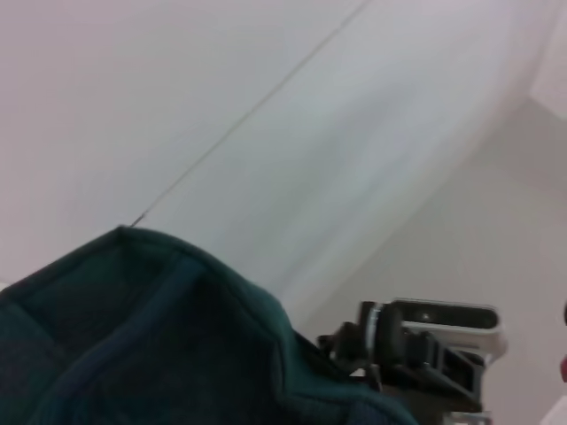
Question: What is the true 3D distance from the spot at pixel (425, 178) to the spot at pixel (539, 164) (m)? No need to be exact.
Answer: Best guess: 0.5 metres.

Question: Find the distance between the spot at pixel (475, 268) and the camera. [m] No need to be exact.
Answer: Roughly 1.7 metres from the viewpoint.

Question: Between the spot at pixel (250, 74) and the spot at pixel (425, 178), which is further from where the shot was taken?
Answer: The spot at pixel (425, 178) is further away.

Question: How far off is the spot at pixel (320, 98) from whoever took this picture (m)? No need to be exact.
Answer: About 0.8 metres.

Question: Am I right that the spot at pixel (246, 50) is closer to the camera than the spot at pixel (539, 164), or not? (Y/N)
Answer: Y

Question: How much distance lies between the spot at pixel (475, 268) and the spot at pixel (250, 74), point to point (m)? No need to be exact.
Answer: The distance is about 1.3 metres.

